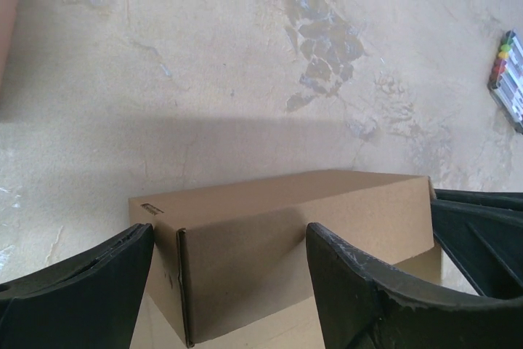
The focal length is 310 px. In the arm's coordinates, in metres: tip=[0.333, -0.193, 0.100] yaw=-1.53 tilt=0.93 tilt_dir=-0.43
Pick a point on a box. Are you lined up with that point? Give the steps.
Box: at (228, 275)
Spot straight below the gripper: (228, 230)
Error right in the image ≈ -0.008 m
Error up in the image ≈ -0.017 m
Image right, in the arm's axes = (cos(yaw), sin(yaw)) = (cos(-1.53), sin(-1.53)) = (0.041, -0.999)
Image up, in the arm's axes = (-sin(yaw), cos(yaw)) = (0.999, 0.041)
Move = error right × image right + error up × image up = -0.008 × (0.041, -0.999) + (-0.017) × (0.999, 0.041) = (-0.017, 0.007) m
Goal = tip + move = (0.333, -0.193) + (-0.017, 0.007) = (0.316, -0.186) m
Distance to move = √((-0.017)² + 0.007²) = 0.018 m
Lined up (within 0.02 m)? 0.018 < 0.02, so yes
